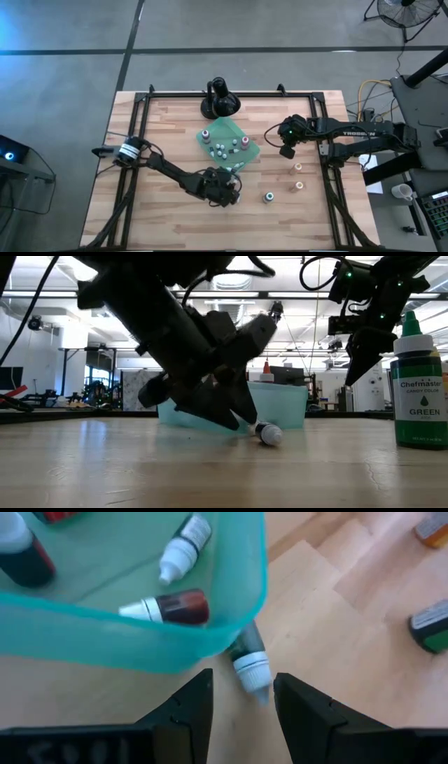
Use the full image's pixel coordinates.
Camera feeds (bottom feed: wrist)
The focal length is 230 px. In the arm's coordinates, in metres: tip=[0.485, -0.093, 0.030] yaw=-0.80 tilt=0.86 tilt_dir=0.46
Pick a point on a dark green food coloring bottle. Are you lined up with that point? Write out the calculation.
Dark green food coloring bottle: pixel (249, 655)
Spot straight below the gripper: (246, 680)
Offset right in the image ≈ 0.001 m
Offset up in the image ≈ 0.012 m
Image right, in the arm's axes = (cos(yaw), sin(yaw)) = (cos(-0.80), sin(-0.80)) = (0.697, -0.717)
Image up, in the arm's axes = (-sin(yaw), cos(yaw)) = (0.717, 0.697)
Move = offset right · image right + offset up · image up = 0.001 · (0.697, -0.717) + 0.012 · (0.717, 0.697) = (0.009, 0.008) m
New position = tip + move = (0.485, -0.093) + (0.009, 0.008) = (0.494, -0.085) m
Length of the move = √(0.009² + 0.008²) = 0.012 m
Lined up (within 0.02 m)? 0.012 < 0.02, so yes
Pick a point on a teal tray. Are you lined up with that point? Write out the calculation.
Teal tray: pixel (141, 645)
Spot straight below the gripper: (246, 680)
Offset right in the image ≈ -0.050 m
Offset up in the image ≈ 0.002 m
Image right, in the arm's axes = (cos(yaw), sin(yaw)) = (cos(-0.80), sin(-0.80)) = (0.697, -0.717)
Image up, in the arm's axes = (-sin(yaw), cos(yaw)) = (0.717, 0.697)
Move = offset right · image right + offset up · image up = -0.050 · (0.697, -0.717) + 0.002 · (0.717, 0.697) = (-0.033, 0.037) m
New position = tip + move = (0.485, -0.093) + (-0.033, 0.037) = (0.452, -0.056) m
Length of the move = √((-0.033)² + 0.037²) = 0.050 m
Lined up (within 0.02 m)? 0.050 ≥ 0.02, so no
